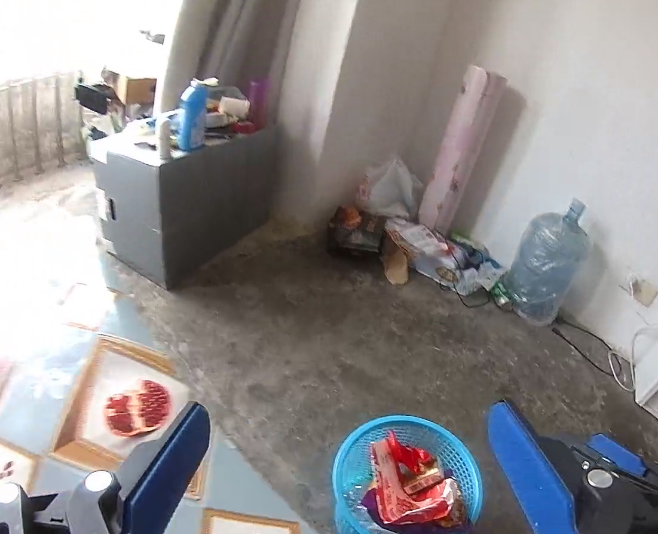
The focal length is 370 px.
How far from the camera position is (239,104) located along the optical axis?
3.678 feet

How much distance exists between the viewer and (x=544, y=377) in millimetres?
1029

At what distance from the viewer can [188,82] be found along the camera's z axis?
1176 mm

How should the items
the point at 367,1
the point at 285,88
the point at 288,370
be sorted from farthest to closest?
the point at 285,88
the point at 367,1
the point at 288,370

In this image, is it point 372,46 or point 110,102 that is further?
point 110,102

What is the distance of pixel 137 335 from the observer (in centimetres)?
31.6

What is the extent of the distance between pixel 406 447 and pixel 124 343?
51.7 centimetres

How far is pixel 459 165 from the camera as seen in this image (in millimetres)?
1372

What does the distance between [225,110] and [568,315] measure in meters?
1.59

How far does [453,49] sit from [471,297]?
1.09m

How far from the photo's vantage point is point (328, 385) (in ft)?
2.90

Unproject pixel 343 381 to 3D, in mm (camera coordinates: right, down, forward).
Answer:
(37, 290, 905)

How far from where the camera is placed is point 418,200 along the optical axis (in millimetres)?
1562

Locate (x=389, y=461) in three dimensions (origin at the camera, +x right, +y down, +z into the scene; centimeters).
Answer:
(9.5, 30.9, 52.3)

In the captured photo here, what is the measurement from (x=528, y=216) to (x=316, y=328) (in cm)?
102.9

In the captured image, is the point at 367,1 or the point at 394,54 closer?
the point at 367,1

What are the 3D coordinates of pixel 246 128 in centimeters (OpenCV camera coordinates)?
(-27.5, -46.4, 114.2)

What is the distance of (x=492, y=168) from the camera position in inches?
56.76

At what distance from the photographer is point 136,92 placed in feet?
4.14

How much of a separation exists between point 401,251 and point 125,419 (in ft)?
3.92

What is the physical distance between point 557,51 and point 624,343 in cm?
127.3

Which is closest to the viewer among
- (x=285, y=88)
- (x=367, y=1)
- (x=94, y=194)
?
(x=367, y=1)

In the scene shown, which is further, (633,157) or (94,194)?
(94,194)
